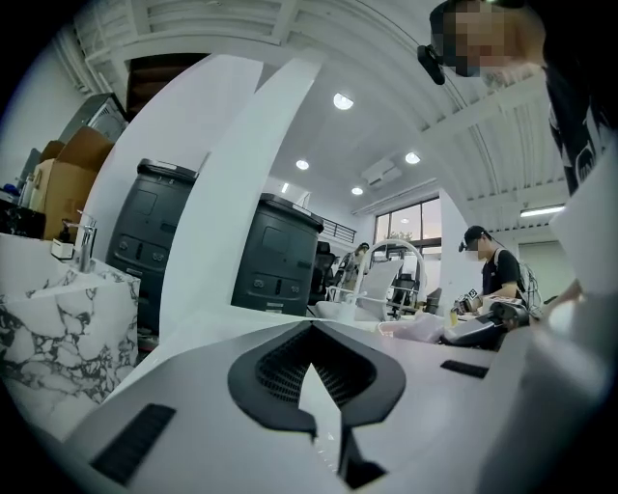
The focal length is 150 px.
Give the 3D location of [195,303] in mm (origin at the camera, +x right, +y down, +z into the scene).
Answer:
(-345, 168, 362)

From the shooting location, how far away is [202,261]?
38.2cm

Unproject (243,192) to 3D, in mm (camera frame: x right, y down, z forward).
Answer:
(-219, -189, 448)

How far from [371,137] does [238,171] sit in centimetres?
483.6

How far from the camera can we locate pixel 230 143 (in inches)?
16.78

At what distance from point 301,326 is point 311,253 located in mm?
849

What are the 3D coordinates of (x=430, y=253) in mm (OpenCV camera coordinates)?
(4184, 167, 4173)

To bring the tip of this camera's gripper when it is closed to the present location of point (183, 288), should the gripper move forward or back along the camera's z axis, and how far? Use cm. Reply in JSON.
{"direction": "forward", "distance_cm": 24.0}

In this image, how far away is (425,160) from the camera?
361.7cm

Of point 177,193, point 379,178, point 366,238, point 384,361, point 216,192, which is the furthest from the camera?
point 366,238

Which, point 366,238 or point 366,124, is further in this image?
point 366,238

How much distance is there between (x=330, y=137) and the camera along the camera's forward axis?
3.803 m

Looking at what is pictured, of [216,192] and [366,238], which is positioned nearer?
[216,192]

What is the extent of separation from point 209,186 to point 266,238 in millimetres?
409

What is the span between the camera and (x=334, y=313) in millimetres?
912

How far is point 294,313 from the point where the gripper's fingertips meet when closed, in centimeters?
81.5

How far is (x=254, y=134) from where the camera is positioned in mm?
467

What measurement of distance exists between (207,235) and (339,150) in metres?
5.151

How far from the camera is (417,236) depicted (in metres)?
4.769

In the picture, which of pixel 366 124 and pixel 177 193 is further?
pixel 366 124

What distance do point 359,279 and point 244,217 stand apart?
0.437 metres

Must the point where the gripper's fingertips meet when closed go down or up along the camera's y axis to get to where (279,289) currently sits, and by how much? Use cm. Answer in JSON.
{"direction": "down", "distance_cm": 18.1}

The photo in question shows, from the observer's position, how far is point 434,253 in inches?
159.68

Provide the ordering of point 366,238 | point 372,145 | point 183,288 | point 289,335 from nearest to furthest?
point 289,335 → point 183,288 → point 372,145 → point 366,238

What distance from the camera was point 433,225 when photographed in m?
4.301

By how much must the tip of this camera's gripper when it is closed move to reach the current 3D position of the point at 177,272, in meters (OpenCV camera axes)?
(-0.401, 0.019, 0.234)

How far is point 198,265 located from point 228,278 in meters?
0.100
